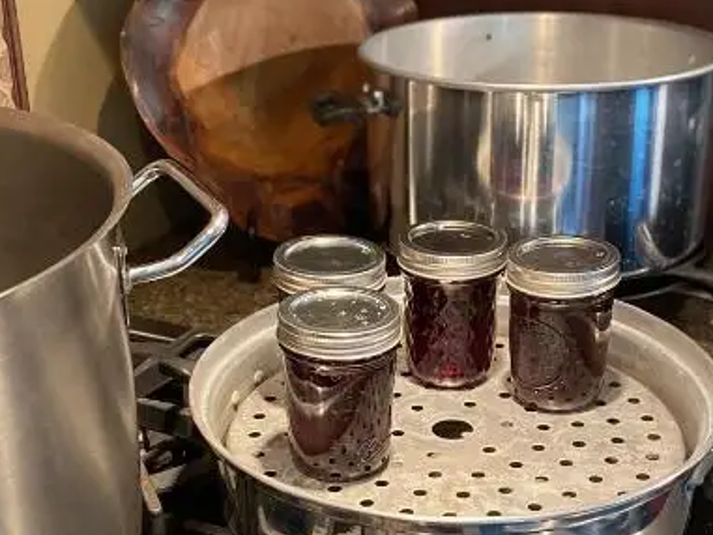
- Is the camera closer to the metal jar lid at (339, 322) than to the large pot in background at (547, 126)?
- Yes.
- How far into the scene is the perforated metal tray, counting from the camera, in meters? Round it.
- 1.3 m.
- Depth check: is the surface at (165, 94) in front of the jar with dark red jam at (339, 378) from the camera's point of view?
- No.
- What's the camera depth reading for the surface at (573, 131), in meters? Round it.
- 1.4 m.
